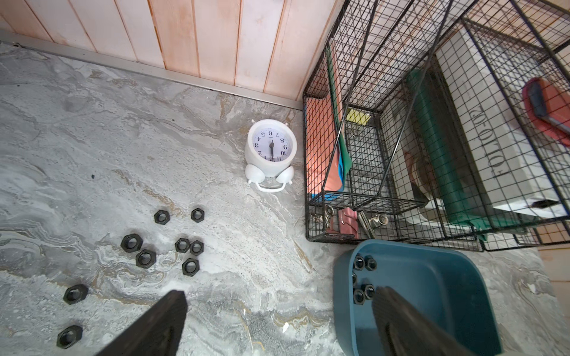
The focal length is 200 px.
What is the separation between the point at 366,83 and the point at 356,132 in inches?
3.67

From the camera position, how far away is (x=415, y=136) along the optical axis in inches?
14.54

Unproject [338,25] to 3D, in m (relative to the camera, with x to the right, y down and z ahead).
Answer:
(0.092, -0.229, 0.310)

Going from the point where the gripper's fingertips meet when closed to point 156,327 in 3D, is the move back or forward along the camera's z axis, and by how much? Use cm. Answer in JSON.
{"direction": "back", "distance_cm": 2.0}

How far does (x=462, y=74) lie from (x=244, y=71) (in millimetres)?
364

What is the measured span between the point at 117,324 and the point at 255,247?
181 mm

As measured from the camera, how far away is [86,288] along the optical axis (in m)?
0.238

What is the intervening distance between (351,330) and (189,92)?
432 mm

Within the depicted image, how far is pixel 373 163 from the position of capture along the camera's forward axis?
1.388ft

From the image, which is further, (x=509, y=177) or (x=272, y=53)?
(x=272, y=53)

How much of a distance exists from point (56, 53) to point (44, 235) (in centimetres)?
30.0

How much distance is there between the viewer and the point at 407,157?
387 mm

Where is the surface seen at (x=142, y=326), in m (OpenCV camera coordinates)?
(-0.049, 0.048, 0.071)

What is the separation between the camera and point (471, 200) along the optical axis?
0.882 feet

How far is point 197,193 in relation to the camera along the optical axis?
312 mm

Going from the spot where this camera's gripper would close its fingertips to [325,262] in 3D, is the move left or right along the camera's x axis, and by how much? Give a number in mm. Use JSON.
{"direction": "right", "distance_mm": 75}

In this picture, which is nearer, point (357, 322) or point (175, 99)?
point (357, 322)

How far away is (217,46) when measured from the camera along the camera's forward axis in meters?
0.361

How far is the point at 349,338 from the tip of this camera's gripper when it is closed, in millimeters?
217

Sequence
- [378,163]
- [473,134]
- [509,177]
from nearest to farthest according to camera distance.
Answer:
[509,177], [473,134], [378,163]

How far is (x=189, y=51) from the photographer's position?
14.52 inches

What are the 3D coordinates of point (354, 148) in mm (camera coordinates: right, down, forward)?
(158, -65, 421)

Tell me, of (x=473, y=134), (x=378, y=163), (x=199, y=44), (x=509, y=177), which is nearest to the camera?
(x=509, y=177)

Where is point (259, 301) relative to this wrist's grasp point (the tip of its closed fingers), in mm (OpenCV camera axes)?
(-28, 107, 186)

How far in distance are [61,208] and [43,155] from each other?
8.1 cm

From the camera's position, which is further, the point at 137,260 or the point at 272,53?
the point at 272,53

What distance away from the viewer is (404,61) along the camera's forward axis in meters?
0.374
